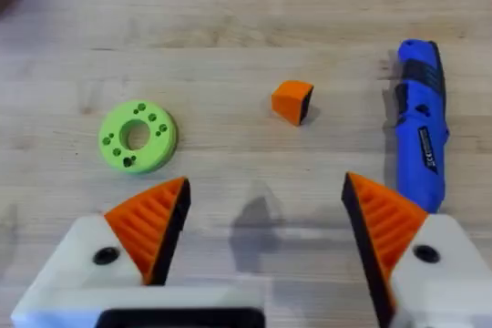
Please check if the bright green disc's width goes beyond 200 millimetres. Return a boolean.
false
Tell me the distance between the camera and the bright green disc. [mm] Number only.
404
